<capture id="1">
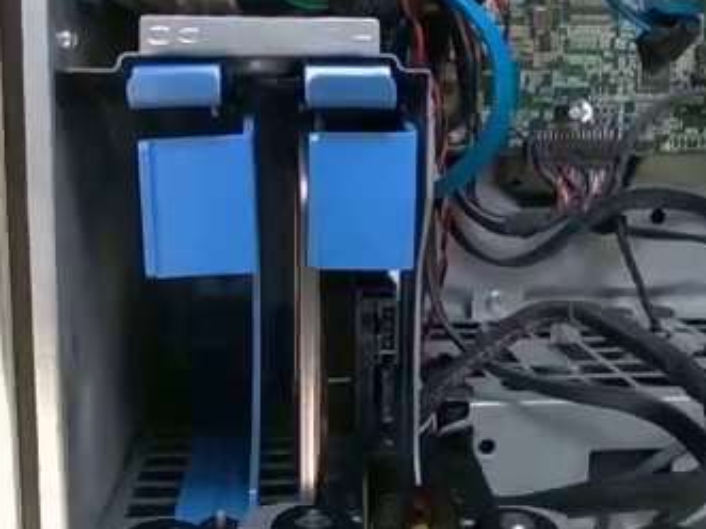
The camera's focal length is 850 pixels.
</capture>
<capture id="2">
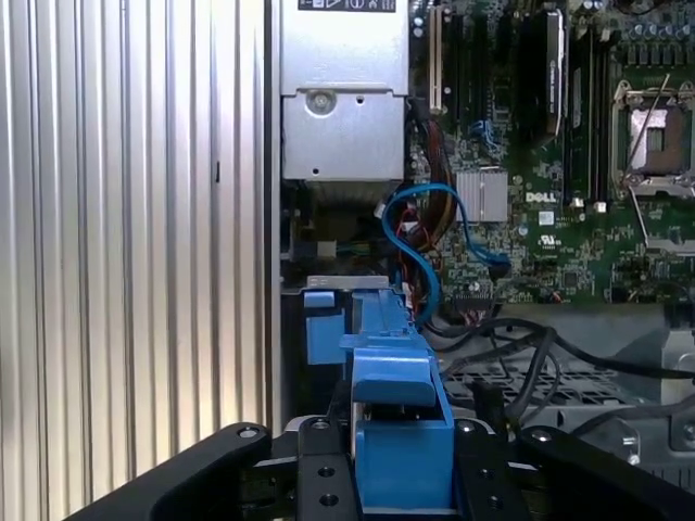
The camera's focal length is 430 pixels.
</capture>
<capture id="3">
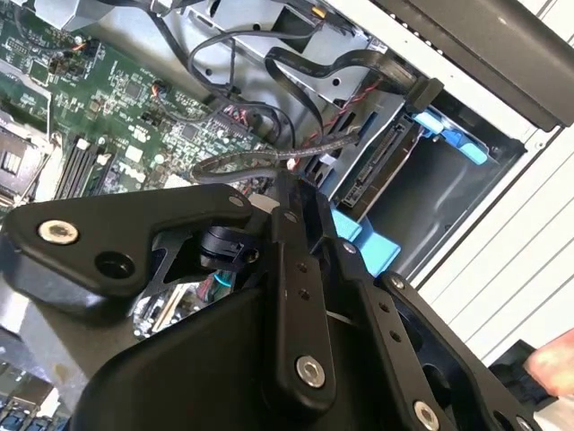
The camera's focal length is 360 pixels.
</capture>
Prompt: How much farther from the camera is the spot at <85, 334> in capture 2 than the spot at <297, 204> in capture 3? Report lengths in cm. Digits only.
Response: 24.2

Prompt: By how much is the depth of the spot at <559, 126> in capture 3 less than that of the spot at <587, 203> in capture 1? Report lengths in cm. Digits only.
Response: 12.1

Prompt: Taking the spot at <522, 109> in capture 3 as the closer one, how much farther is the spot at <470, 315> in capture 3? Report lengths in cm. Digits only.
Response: 25.5

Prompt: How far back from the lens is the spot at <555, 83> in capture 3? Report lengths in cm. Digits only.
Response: 16.9

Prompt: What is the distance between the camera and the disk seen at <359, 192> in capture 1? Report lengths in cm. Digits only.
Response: 15.8

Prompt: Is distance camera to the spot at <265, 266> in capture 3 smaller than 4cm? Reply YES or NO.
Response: NO

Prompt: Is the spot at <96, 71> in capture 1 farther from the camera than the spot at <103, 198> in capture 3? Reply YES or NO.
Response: YES

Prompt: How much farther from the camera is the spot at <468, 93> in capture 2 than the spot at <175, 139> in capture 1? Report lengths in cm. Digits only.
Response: 20.8

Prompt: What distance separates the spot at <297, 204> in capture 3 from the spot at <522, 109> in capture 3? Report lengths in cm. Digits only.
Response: 12.8

